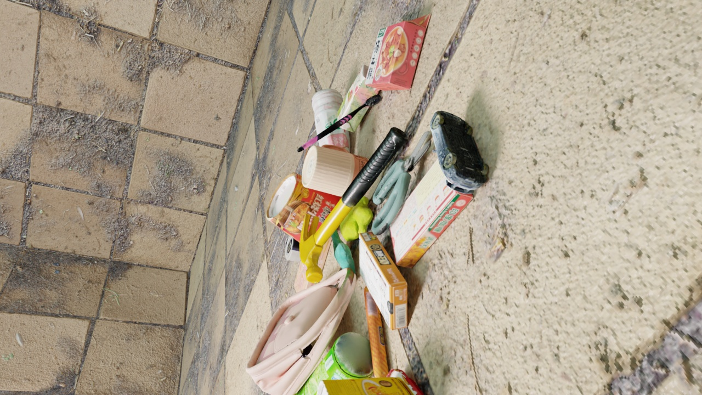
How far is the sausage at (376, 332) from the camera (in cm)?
74.2
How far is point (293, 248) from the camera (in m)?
1.177
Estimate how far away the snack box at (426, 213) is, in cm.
67.3
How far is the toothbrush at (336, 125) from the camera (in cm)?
92.0
